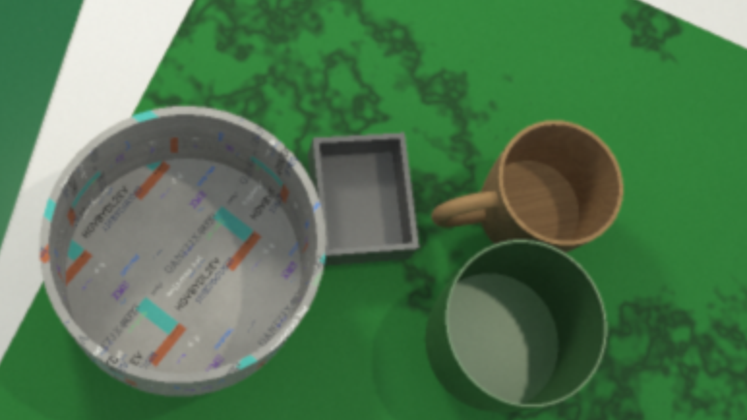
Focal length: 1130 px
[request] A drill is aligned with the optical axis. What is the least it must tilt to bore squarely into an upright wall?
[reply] 73°
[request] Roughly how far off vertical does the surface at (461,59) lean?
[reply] 90°
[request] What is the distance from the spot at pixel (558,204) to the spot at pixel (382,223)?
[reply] 12 cm
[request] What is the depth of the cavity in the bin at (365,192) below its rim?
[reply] 3 cm
